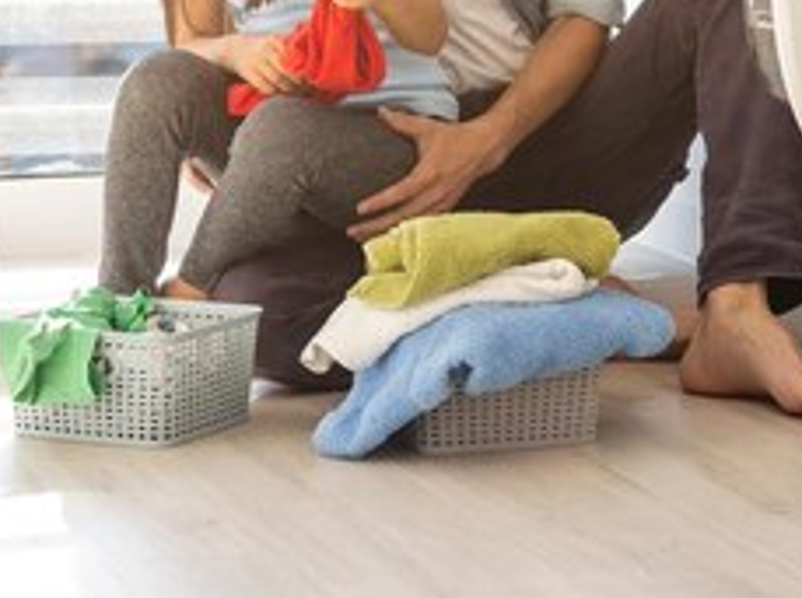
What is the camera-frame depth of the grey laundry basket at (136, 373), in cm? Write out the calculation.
Edge pixels: (12, 402), (251, 400)
Physical span across the line of sight ≈ 22.6 cm
Span in pixels = √((251 − 12)² + (402 − 400)²) = 239 px
Focal length ≈ 3020 px
Distance = focal length × physical span / span in pixels = 3020 × 22.6 / 239 = 285.6 cm
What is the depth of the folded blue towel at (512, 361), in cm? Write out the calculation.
Edge pixels: (311, 436), (668, 310)
Physical span across the line of sight ≈ 35.1 cm
Span in pixels = √((668 − 311)² + (436 − 310)²) = 379 px
Distance = focal length × physical span / span in pixels = 3020 × 35.1 / 379 = 279.7 cm
